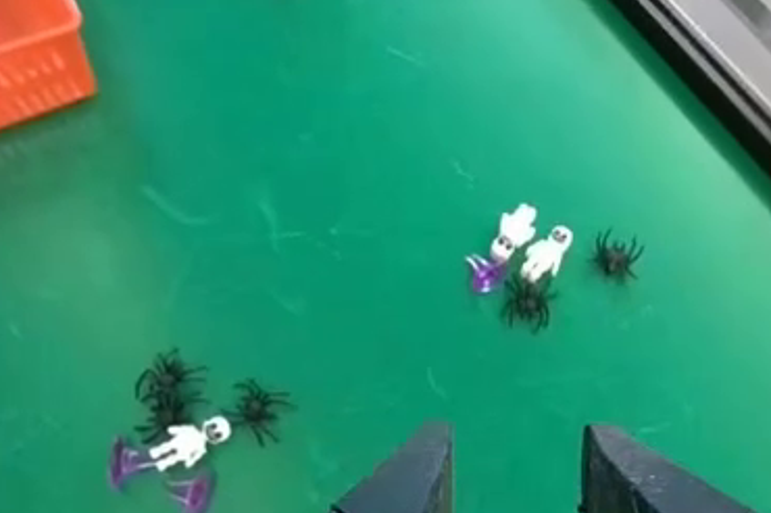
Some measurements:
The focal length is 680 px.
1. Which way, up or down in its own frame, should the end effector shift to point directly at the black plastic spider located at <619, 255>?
down
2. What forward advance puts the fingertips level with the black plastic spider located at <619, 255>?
27.3 centimeters
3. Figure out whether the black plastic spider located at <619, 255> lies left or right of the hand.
right
